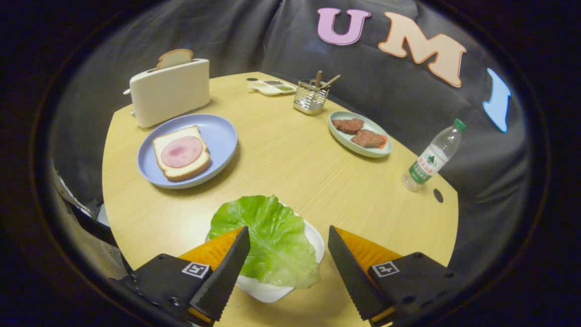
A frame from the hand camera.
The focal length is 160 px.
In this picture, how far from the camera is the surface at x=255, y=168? 29.6 centimetres
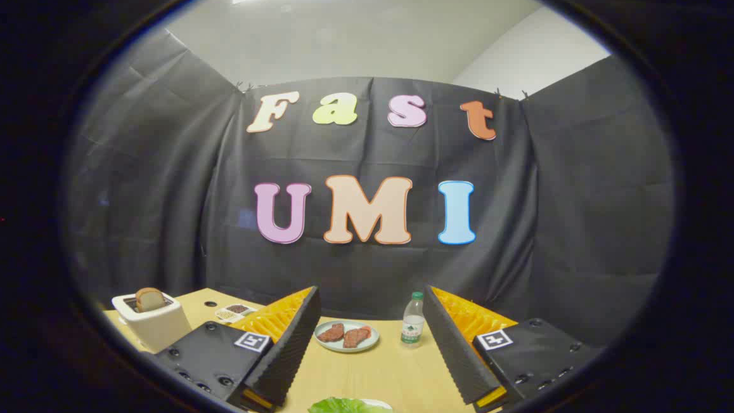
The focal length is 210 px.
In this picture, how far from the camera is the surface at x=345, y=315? 80.4 centimetres
